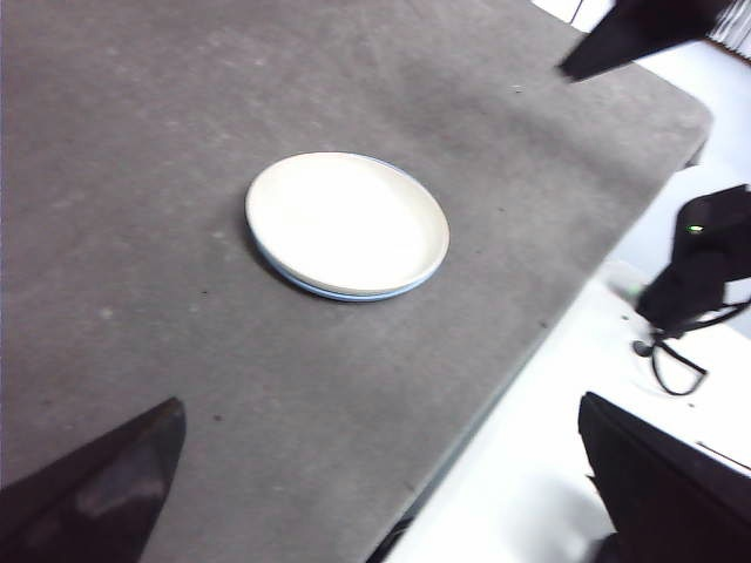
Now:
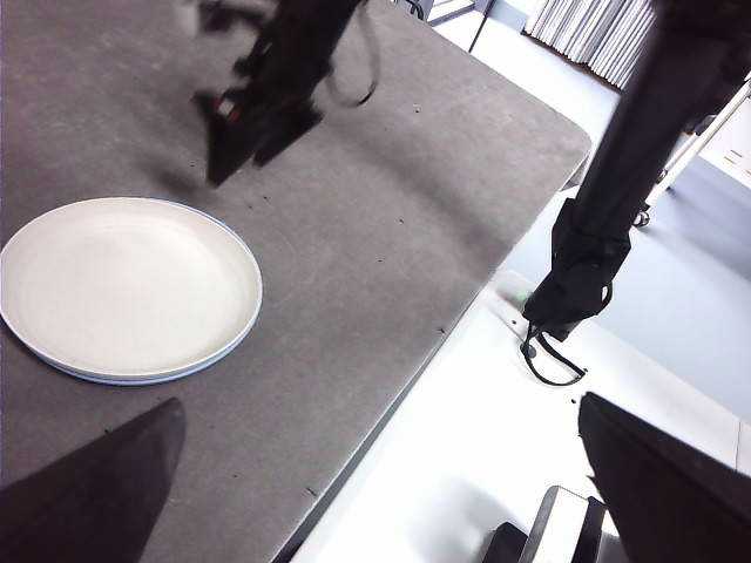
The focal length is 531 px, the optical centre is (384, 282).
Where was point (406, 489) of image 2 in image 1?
[507, 491]
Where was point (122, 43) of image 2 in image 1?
[228, 42]
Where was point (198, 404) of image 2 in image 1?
[301, 393]
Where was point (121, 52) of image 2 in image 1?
[227, 50]
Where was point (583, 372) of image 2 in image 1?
[705, 371]
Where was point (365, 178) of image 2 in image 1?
[462, 166]
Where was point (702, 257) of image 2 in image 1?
out of view
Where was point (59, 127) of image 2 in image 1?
[173, 126]
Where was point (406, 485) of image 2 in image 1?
[507, 486]
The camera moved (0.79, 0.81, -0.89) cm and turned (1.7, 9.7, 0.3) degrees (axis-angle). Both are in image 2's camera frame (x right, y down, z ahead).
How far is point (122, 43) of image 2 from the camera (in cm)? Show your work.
In image 1: (228, 42)
Lens distortion: small
With the camera's turn undone = (228, 42) rotated by (-1.7, -9.7, -0.3) degrees = (126, 46)
Disparity in x = 126 - 122 = 4 px, too small to triangulate
Depth ≈ 70.0 cm
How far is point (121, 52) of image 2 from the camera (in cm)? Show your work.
In image 1: (227, 50)
Lens distortion: small
With the camera's turn undone = (227, 50) rotated by (-1.7, -9.7, -0.3) degrees = (125, 55)
Disparity in x = 125 - 121 = 4 px, too small to triangulate
Depth ≈ 68.9 cm
